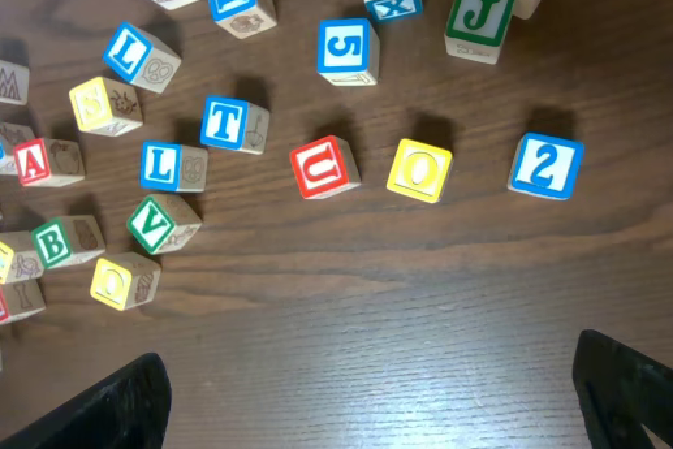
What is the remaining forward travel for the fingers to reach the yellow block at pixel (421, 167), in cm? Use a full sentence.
The approach depth from the fingertips to the yellow block at pixel (421, 167) is about 15.4 cm.
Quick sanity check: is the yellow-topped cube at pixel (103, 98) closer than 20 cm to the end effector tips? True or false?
false
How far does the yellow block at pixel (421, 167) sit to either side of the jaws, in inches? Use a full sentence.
For the fingers to line up with the yellow block at pixel (421, 167), the hand should shift 1.3 in right.
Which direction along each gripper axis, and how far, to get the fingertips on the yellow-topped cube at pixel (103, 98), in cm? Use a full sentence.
The gripper should go 17.3 cm left, 3.2 cm up and 22.0 cm forward.
